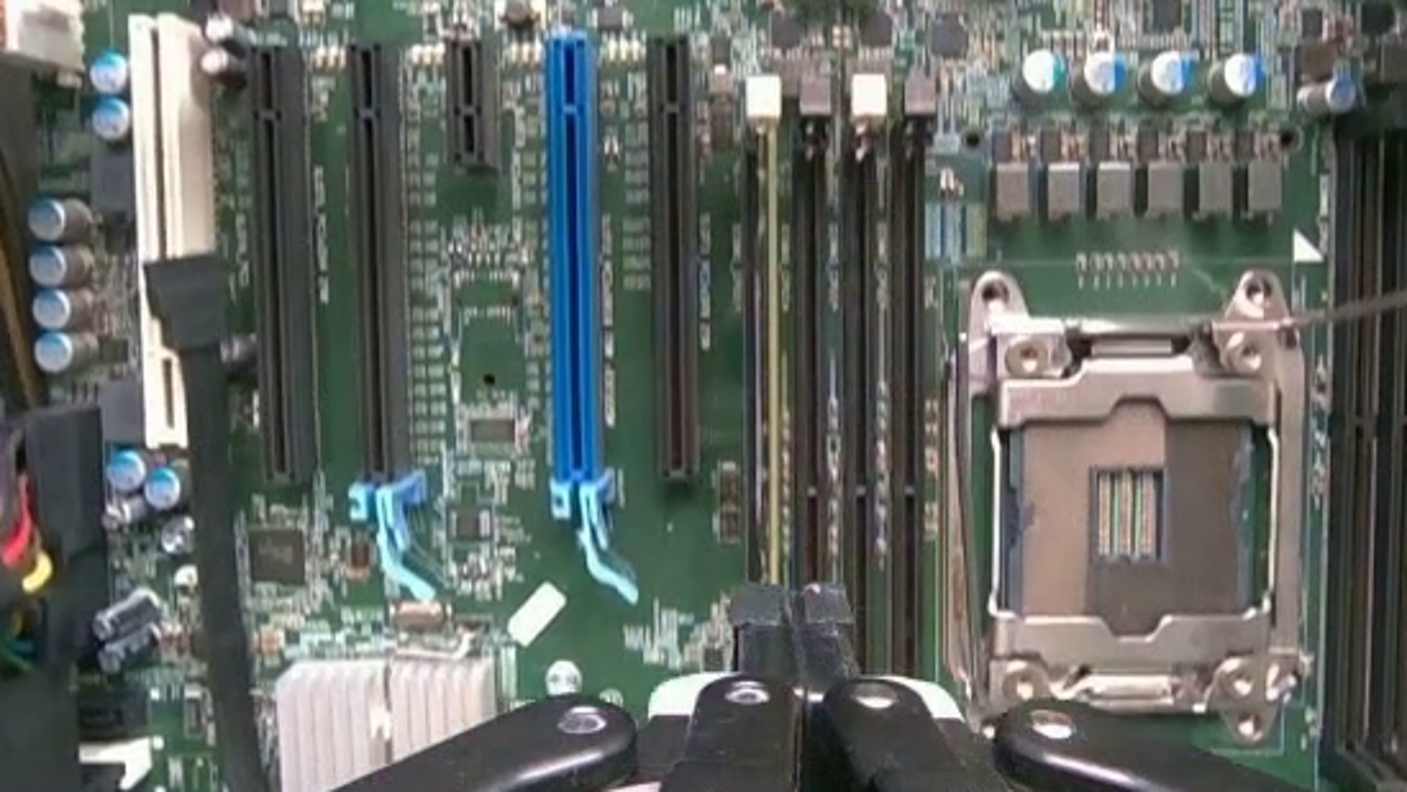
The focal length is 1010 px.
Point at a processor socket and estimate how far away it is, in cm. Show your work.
Location: (1144, 434)
Endpoints: (994, 508), (1301, 505)
Size in pixels = √((1301 - 994)² + (508 - 505)²) = 307 px
Actual size ≈ 6.6 cm
Depth = focal length × actual size / size in pixels = 1010 × 6.6 / 307 = 21.7 cm
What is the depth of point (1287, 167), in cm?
21.3
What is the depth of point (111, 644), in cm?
20.9
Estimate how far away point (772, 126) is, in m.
0.197
